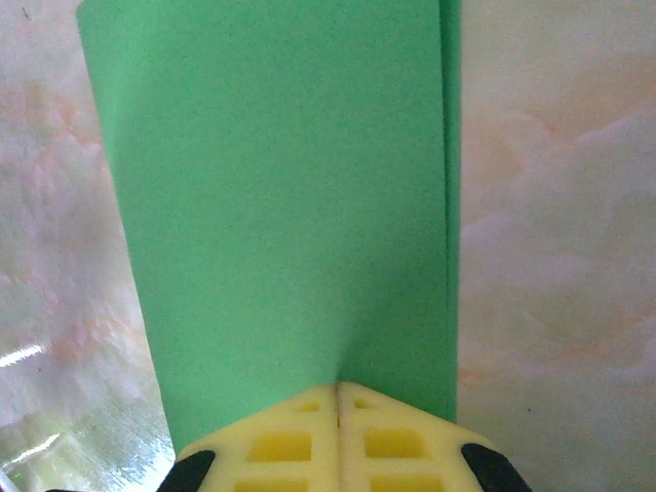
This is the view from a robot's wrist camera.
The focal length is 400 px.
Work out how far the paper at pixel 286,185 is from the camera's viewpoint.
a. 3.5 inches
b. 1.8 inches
a. 3.5 inches

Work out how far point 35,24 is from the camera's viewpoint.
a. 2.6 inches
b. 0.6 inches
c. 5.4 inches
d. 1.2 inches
c. 5.4 inches

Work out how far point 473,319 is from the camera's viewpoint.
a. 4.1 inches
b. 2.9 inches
b. 2.9 inches

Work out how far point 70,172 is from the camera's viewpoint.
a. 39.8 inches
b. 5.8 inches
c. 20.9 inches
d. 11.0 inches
b. 5.8 inches

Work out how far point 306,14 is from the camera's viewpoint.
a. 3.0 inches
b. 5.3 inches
a. 3.0 inches

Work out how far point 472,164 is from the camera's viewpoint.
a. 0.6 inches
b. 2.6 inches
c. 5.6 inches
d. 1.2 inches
b. 2.6 inches

